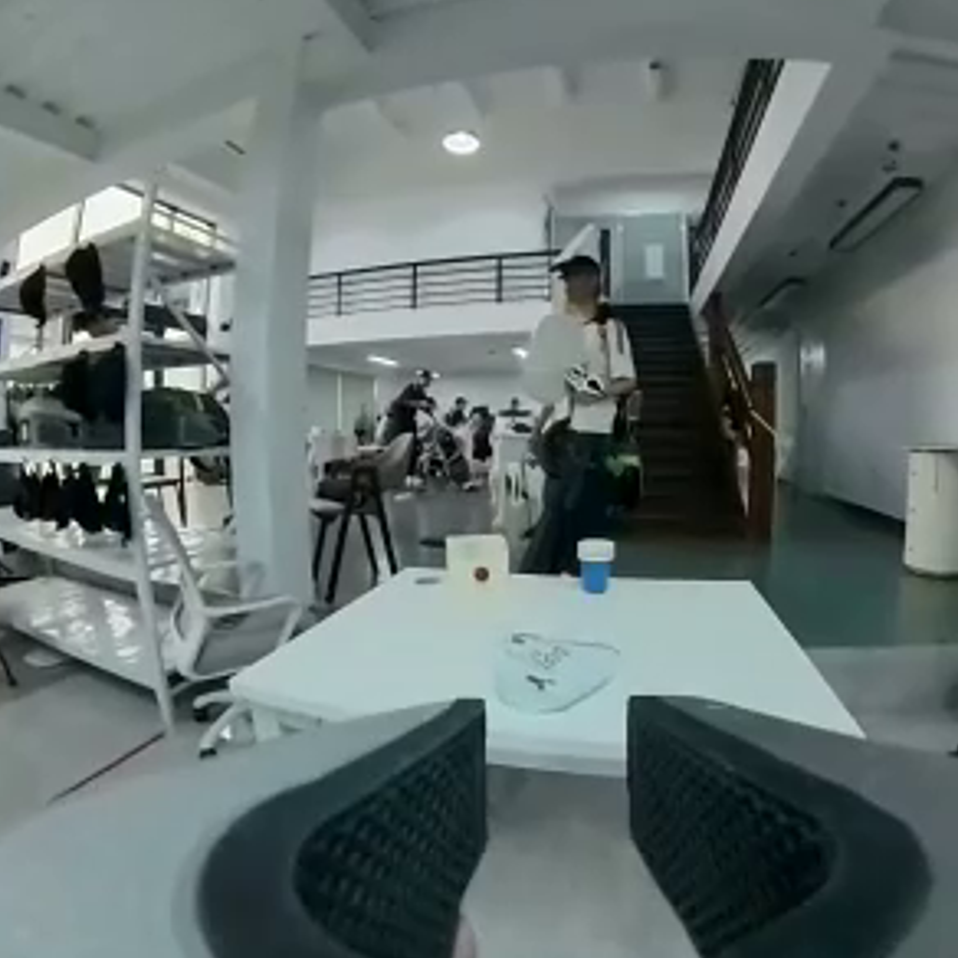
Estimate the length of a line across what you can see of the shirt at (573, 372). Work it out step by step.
Real span ≈ 49.4 cm
Endpoints: (526, 366), (633, 380)
Span in pixels = sqrt((633 - 526)^2 + (380 - 366)^2) = 108 px
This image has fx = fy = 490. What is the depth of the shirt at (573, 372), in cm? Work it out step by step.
Distance from the camera = focal length * real span / span in pixels = 490 * 49.4 / 108 = 224.1 cm
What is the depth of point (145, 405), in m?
1.523
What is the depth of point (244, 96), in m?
1.781
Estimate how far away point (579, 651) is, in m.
0.688
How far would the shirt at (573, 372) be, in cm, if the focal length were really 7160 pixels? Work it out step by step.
Distance from the camera = focal length * real span / span in pixels = 7160 * 49.4 / 108 = 3275.0 cm
